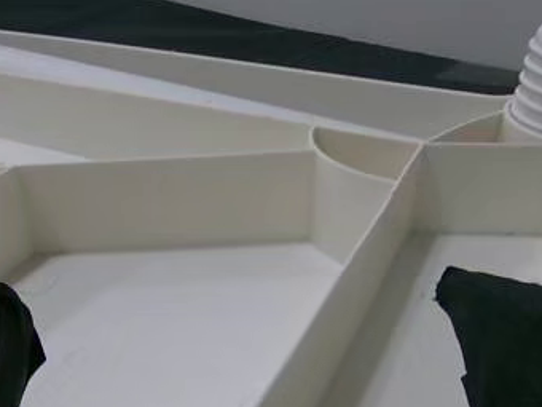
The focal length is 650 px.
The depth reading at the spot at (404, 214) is 9.0 inches.
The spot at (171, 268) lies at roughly 9.1 inches from the camera.
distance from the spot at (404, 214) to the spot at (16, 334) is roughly 6.4 inches
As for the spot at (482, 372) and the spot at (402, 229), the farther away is the spot at (402, 229).
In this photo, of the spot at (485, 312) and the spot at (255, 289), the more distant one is the spot at (255, 289).
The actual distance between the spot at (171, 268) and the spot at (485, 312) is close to 6.1 inches.
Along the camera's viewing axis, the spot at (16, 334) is 3.6 inches out.
